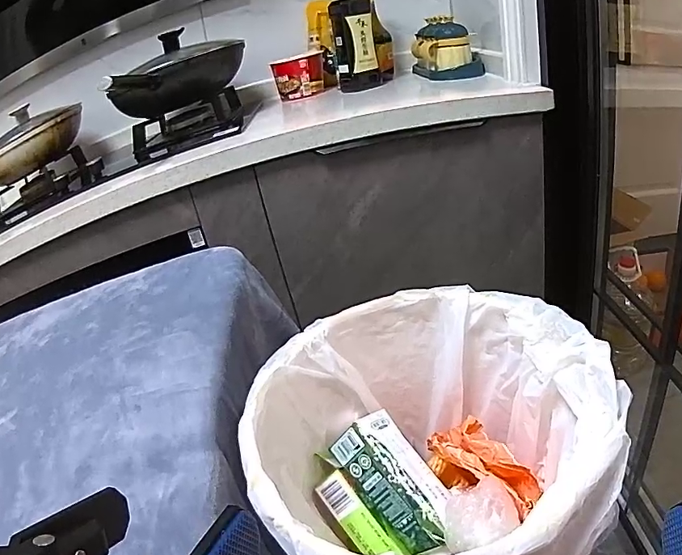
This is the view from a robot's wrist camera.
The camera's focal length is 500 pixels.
Tell me the distance from the viewpoint to the surface at (x=355, y=484). Report lengths in cm. Reply in plain English.

38.3 cm.

the depth at the surface at (x=228, y=270), in cm? Reply in plain English.

It's 55.3 cm away.

does the surface at (x=318, y=258) sit further than 70 cm away from the lens

Yes

is the surface at (x=435, y=406) behind the surface at (x=402, y=454) depth-wise

Yes

Quick one: the surface at (x=62, y=491) nearer the lens than the surface at (x=426, y=372)?

Yes

